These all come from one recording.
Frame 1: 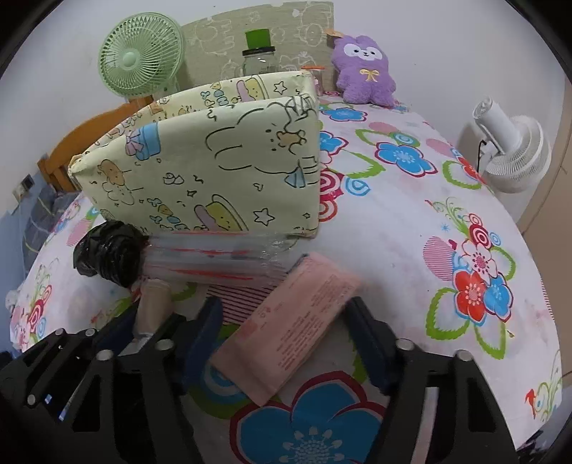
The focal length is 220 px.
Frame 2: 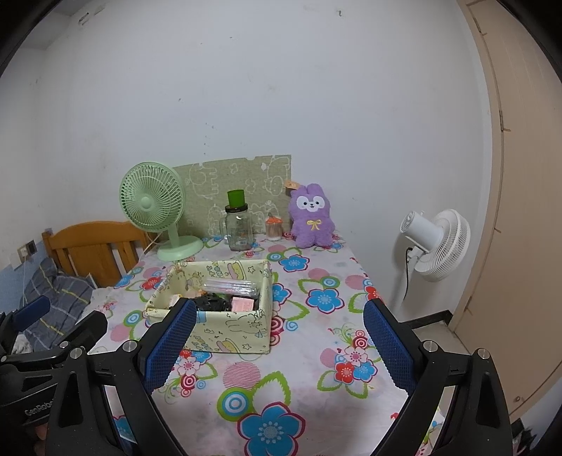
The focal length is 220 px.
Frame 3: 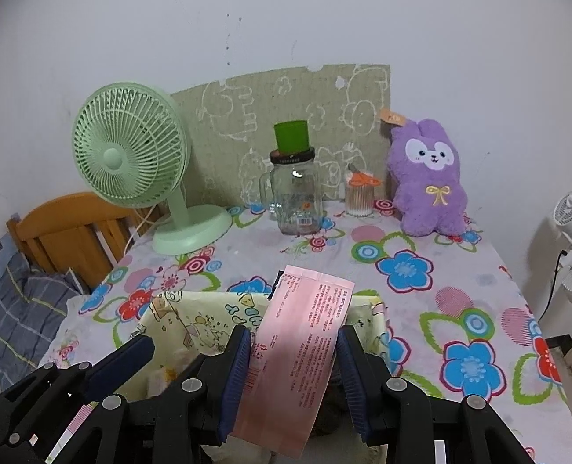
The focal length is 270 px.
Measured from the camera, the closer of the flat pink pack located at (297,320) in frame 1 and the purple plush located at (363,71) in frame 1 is the flat pink pack.
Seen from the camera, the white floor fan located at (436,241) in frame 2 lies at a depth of 62.1 cm.
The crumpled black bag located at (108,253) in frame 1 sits 12.8 cm from the camera.
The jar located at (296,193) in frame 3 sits 41.9 cm from the camera.
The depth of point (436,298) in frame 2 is 100.6 cm.
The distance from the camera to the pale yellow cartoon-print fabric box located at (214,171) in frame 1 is 11.5 cm.
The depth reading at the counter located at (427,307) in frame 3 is 28.3 cm.
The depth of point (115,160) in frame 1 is 10.3 cm.
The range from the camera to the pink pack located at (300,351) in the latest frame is 11.2 cm.
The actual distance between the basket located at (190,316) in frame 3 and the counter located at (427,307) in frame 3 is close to 26.4 cm.
